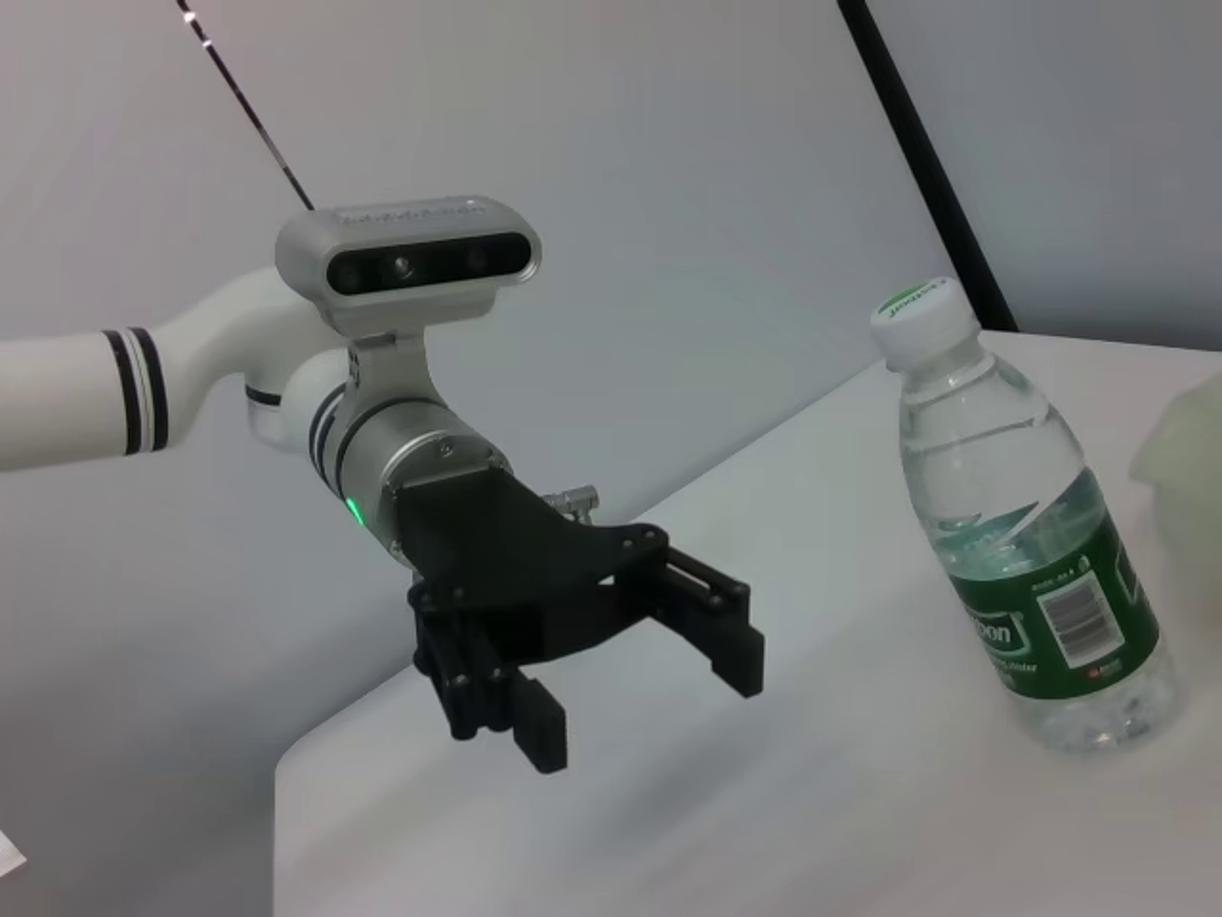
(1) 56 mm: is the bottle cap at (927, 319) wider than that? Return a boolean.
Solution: false
